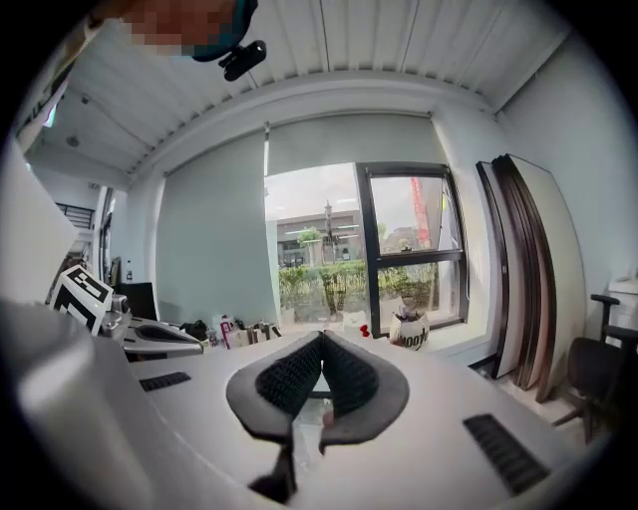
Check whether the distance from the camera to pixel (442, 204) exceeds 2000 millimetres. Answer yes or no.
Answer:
no
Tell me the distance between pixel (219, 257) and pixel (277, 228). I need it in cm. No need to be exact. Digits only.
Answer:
64
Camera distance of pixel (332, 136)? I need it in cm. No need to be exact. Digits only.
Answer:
121
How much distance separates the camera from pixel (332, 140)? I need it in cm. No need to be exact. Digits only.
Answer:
121
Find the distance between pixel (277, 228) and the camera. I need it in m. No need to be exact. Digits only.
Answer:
1.33
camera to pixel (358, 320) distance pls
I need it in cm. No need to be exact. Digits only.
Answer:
128
